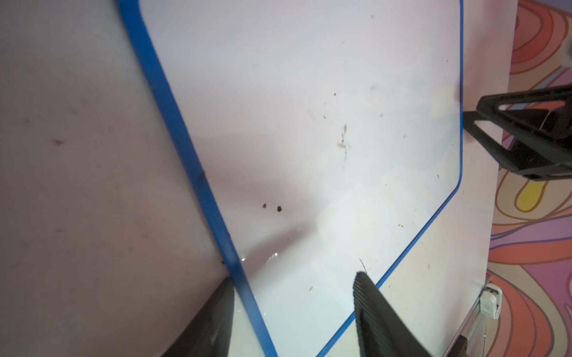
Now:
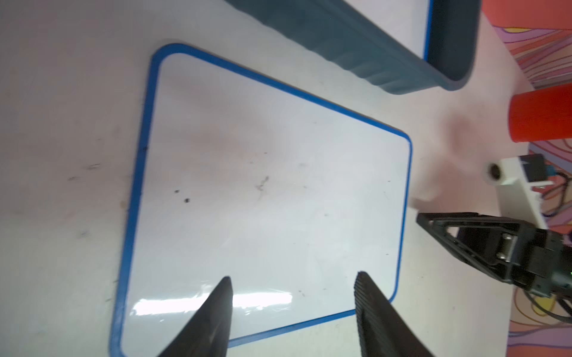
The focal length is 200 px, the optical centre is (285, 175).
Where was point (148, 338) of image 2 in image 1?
out of view
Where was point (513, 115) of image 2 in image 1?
out of view
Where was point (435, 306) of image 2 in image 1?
[402, 285]
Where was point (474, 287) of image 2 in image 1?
[453, 221]
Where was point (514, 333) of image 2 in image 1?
[496, 235]
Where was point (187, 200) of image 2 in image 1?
moved
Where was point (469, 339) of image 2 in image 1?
[450, 282]
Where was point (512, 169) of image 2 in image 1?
out of view
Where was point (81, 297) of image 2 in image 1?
out of view
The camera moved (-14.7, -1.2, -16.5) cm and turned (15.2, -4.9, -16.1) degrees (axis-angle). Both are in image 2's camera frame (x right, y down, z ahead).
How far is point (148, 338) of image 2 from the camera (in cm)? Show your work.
Same point in image 1: out of view, so can't triangulate
Depth by eye ≈ 13.9 cm
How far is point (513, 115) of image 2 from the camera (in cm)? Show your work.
Same point in image 1: out of view, so can't triangulate
Depth by eye ≈ 44.3 cm
